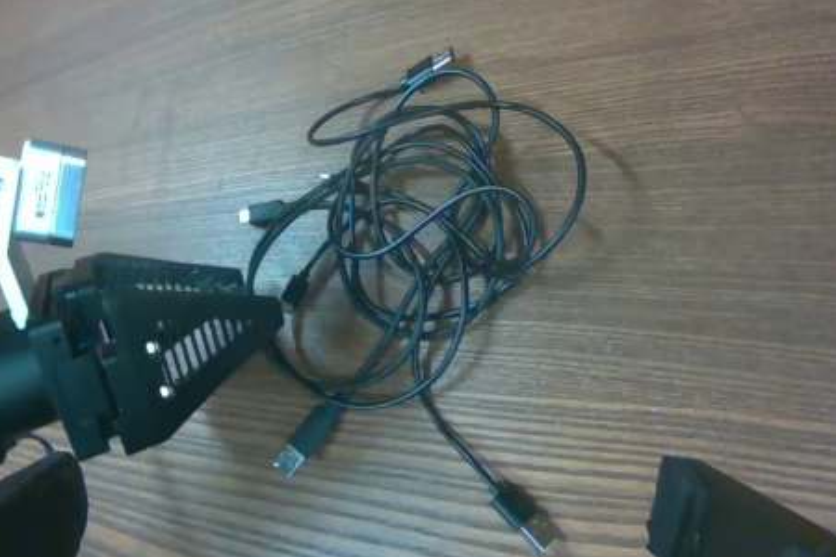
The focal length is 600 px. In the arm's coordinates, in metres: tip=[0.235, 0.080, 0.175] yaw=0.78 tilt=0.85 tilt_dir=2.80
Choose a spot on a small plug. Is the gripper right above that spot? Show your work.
Small plug: pixel (515, 502)
Spot straight below the gripper: (576, 472)
Error right in the picture ≈ -0.026 m
Error up in the picture ≈ -0.012 m
Picture right, in the arm's axes = (cos(yaw), sin(yaw)) = (cos(0.78), sin(0.78)) = (0.711, 0.703)
Picture up, in the arm's axes = (-sin(yaw), cos(yaw)) = (-0.703, 0.711)
Move = error right × picture right + error up × picture up = -0.026 × (0.711, 0.703) + (-0.012) × (-0.703, 0.711) = (-0.010, -0.027) m
Target = tip + move = (0.235, 0.080) + (-0.010, -0.027) = (0.225, 0.053) m
Distance to move = √((-0.010)² + (-0.027)²) = 0.029 m
Lined up (within 0.02 m)? 0.029 ≥ 0.02, so no
